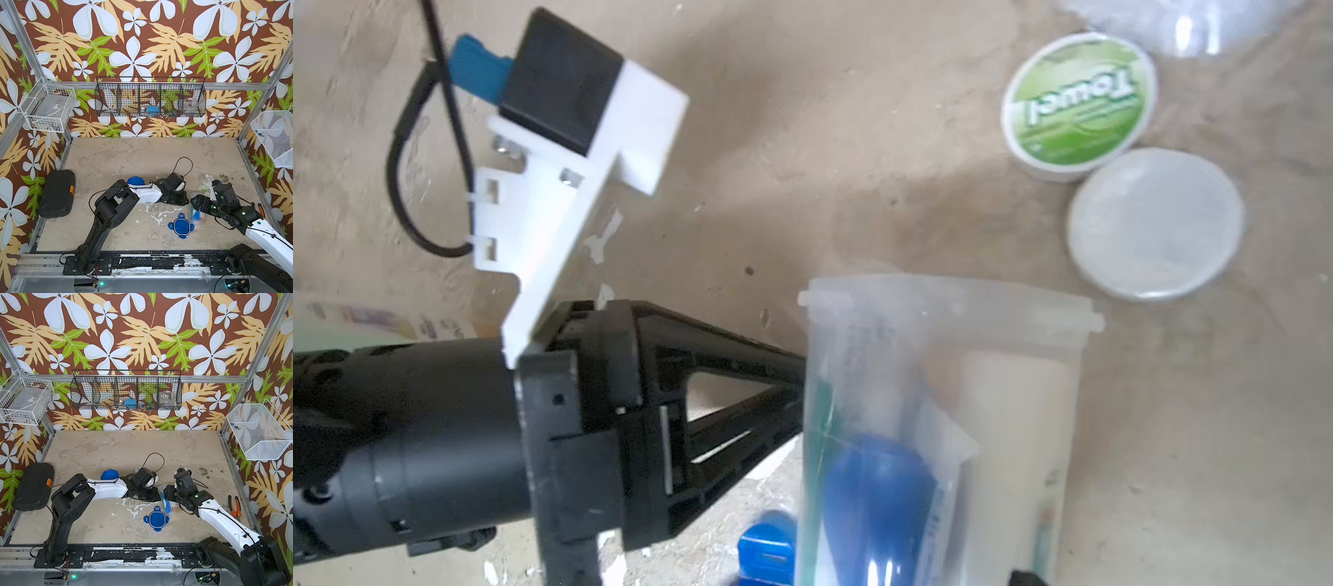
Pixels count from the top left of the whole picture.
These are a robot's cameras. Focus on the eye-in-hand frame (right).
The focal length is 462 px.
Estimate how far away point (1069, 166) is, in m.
0.160
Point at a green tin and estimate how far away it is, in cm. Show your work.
Pixel: (1077, 107)
Edge pixels: (1042, 50), (1115, 155)
Span in the image = sqrt((1115 - 1042)^2 + (155 - 50)^2) = 128 px
Physical span ≈ 4.5 cm
Distance = focal length * physical span / span in the image = 462 * 4.5 / 128 = 16.2 cm
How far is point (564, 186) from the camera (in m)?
0.140
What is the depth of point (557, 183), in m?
0.140
